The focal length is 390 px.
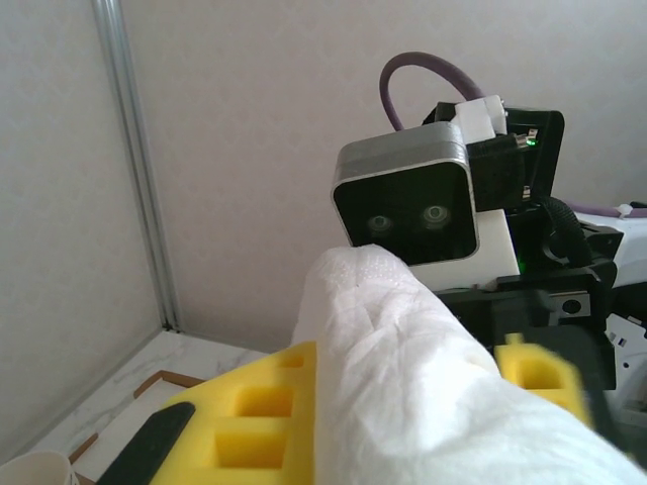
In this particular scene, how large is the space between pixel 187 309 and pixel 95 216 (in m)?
0.332

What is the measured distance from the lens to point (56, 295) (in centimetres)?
68.7

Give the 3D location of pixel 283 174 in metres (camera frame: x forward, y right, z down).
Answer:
(0.744, -0.072, -0.127)

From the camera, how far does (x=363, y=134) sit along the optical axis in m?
0.666

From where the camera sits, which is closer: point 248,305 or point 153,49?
point 153,49

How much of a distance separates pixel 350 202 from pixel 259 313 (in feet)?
2.686

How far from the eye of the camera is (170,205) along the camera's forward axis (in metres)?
0.861

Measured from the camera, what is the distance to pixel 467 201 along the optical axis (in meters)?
0.117

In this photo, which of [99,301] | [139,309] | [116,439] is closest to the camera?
[116,439]

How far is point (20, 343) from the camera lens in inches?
25.00

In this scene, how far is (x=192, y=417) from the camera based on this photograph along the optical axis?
0.061 metres

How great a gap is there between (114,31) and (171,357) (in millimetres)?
646

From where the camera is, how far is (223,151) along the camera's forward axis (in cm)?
76.3

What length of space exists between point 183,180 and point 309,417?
0.828 m

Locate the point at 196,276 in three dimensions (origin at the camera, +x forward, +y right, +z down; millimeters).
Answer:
(924, -293, 81)

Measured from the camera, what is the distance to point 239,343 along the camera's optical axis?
0.916 m

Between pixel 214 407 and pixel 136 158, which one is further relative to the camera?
pixel 136 158

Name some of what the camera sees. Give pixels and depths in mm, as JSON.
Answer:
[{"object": "napkin", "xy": [425, 384], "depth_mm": 55}]
